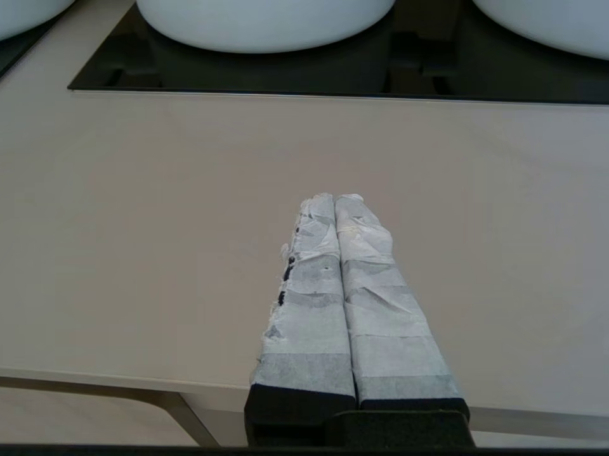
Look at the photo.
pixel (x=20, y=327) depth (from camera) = 10 inches
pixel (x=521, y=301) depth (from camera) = 10 inches
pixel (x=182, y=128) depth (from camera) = 15 inches
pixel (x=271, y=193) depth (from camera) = 12 inches
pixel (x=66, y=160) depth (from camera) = 14 inches
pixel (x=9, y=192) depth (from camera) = 13 inches
